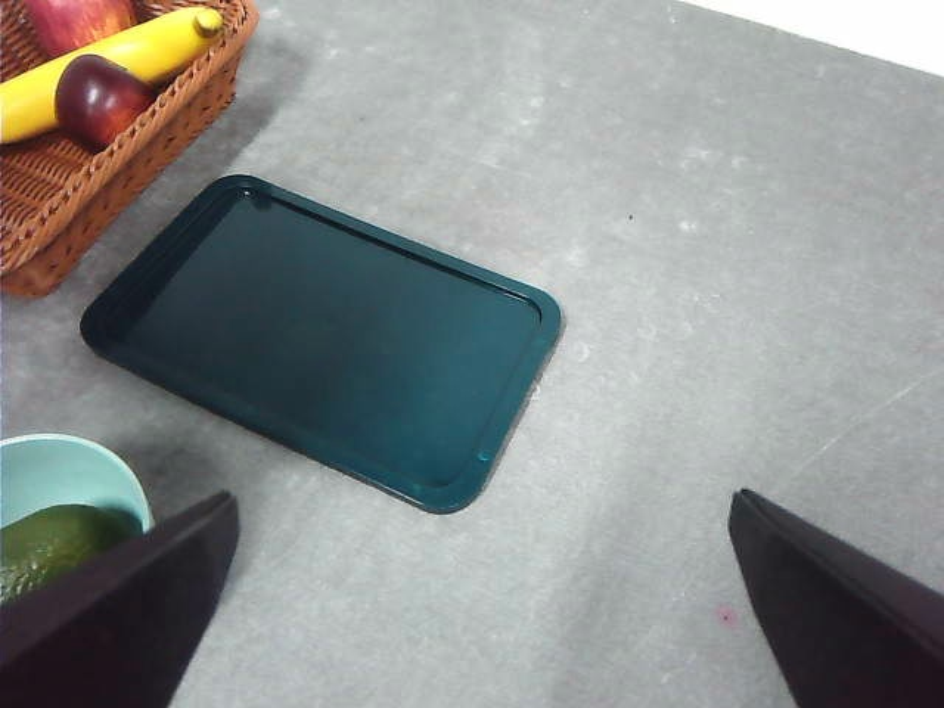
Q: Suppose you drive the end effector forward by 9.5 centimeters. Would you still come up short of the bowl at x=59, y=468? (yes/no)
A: yes
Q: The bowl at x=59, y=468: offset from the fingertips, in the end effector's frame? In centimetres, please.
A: It's 21.2 centimeters left, 10.3 centimeters down and 18.6 centimeters forward.
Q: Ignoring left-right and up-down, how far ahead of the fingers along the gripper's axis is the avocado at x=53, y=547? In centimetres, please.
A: The avocado at x=53, y=547: 13.9 centimeters.
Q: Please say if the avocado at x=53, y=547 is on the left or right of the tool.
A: Going by the photo, left.
